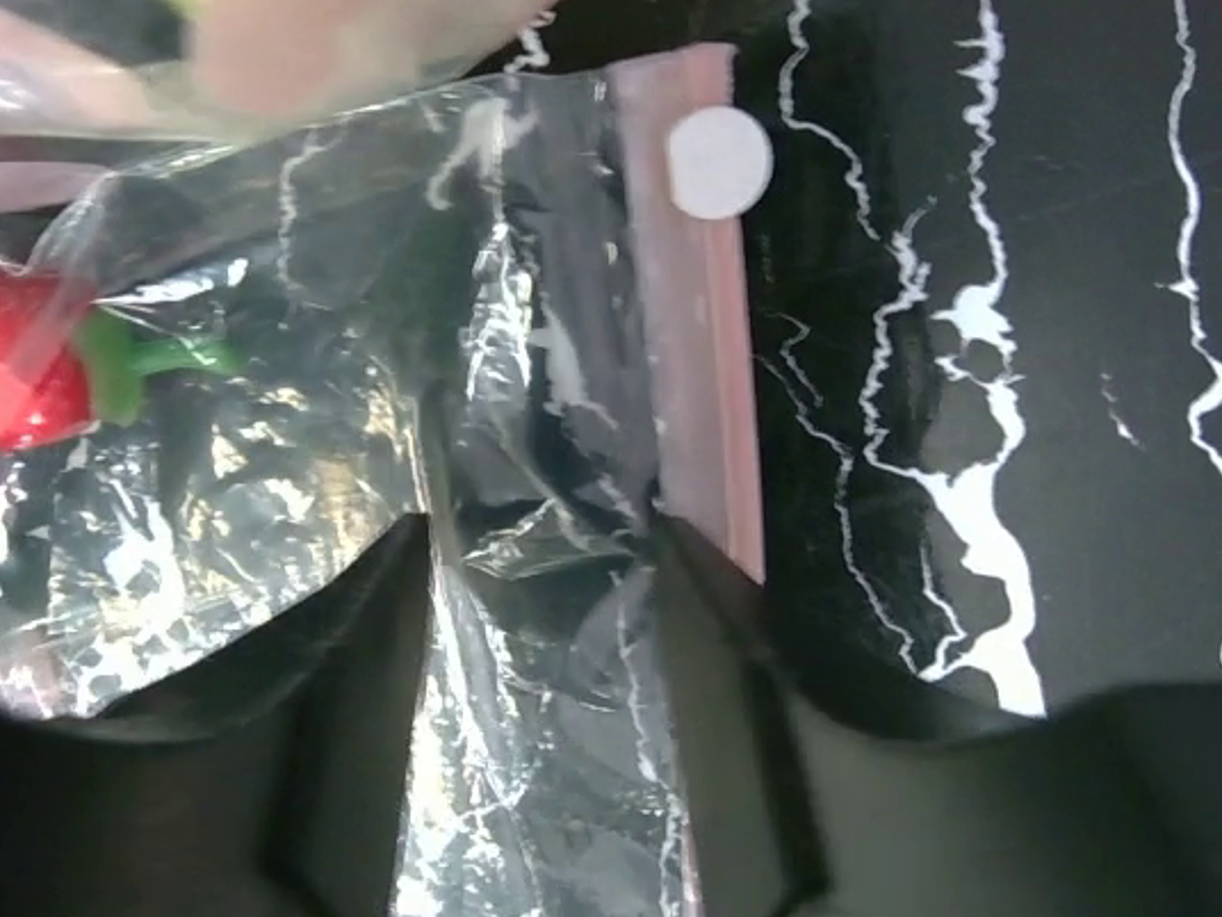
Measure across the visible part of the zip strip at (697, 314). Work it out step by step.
True size ≈ 1.6 cm
Endpoints: (645, 318), (746, 311)
Apparent size = √((746 − 645)² + (318 − 311)²) = 101 px
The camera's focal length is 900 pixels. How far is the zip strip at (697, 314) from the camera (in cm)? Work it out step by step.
Depth = focal length × true size ÷ apparent size = 900 × 1.6 ÷ 101 = 14.3 cm
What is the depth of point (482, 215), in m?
0.145
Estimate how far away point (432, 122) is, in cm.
14.3
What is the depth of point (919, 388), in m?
0.141
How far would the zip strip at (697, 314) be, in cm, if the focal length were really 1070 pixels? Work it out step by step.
Depth = focal length × true size ÷ apparent size = 1070 × 1.6 ÷ 101 = 17.0 cm
